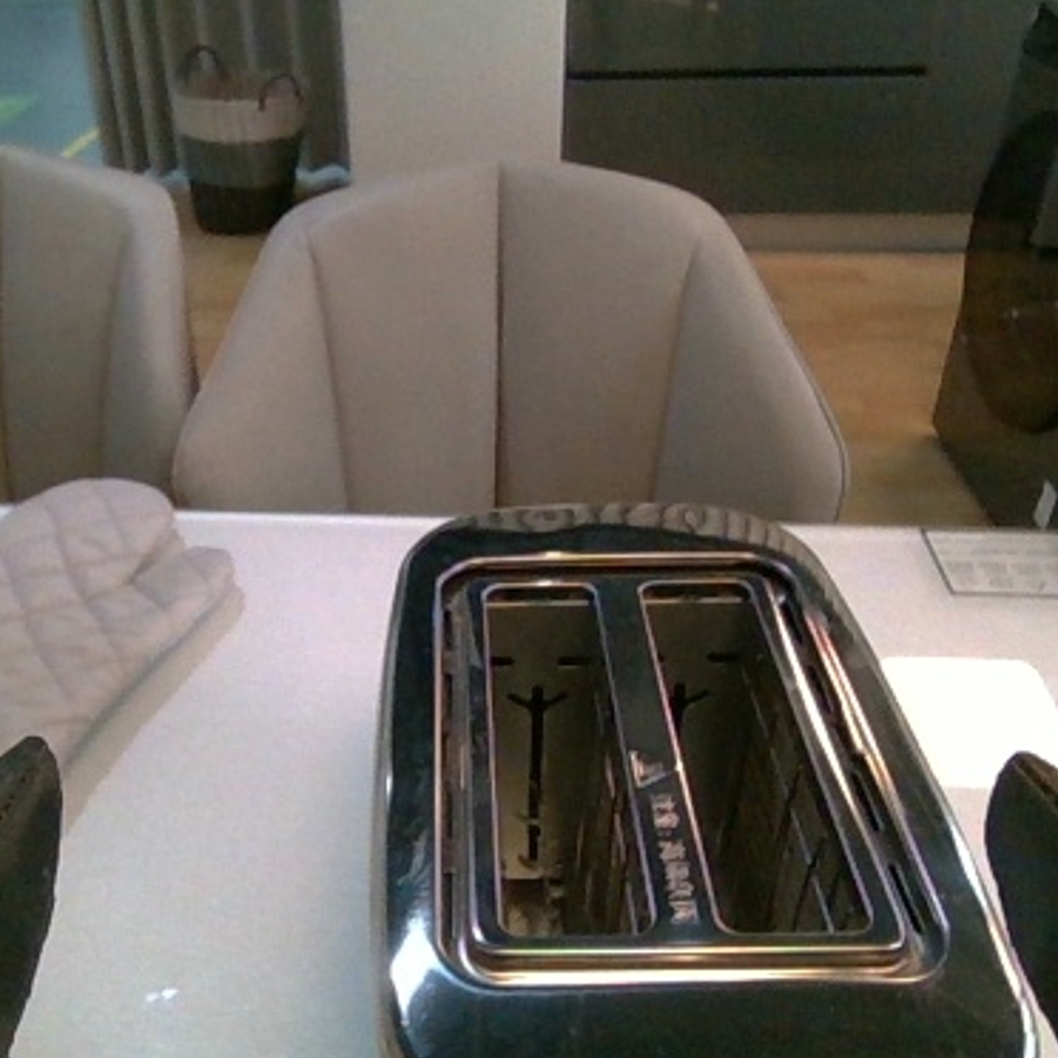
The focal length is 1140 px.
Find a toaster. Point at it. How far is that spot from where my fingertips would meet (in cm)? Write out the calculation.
Where the fingertips would meet: at (518, 788), depth ≈ 10.0 cm
Toaster: at (692, 959), depth ≈ 26.2 cm
Ahead = object depth - fingertip depth = 26.2 - 10.0 = 16.2 cm
Right of the fingertips ≈ 5.3 cm
Down from the fingertips ≈ 7.7 cm
Straight-line distance = √(ahead² + right² + down²) = √(16.2² + 5.3² + 7.7²) = 18.7 cm
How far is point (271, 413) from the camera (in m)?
0.86
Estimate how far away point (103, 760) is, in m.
0.59
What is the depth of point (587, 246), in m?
0.90
